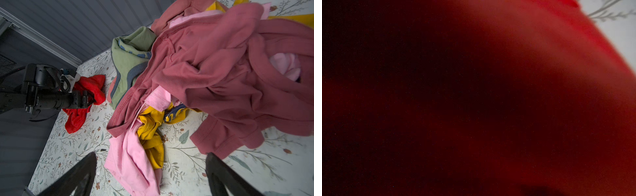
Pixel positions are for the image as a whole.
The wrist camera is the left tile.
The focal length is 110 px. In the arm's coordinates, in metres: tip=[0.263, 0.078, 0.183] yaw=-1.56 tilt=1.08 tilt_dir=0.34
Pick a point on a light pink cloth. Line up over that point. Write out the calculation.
Light pink cloth: pixel (132, 161)
Spot straight below the gripper: (194, 161)
Error right in the picture ≈ -0.119 m
Error up in the picture ≈ 0.001 m
Picture right, in the arm's axes = (cos(yaw), sin(yaw)) = (cos(-1.56), sin(-1.56)) = (0.011, -1.000)
Picture up, in the arm's axes = (-sin(yaw), cos(yaw)) = (1.000, 0.011)
Move = error right × picture right + error up × picture up = -0.119 × (0.011, -1.000) + 0.001 × (1.000, 0.011) = (0.000, 0.119) m
New position = tip + move = (0.263, 0.078) + (0.000, 0.119) = (0.263, 0.197) m
Length of the move = √(0.000² + 0.119²) = 0.119 m
Lined up before the move (within 0.02 m)? 0.119 ≥ 0.02, so no
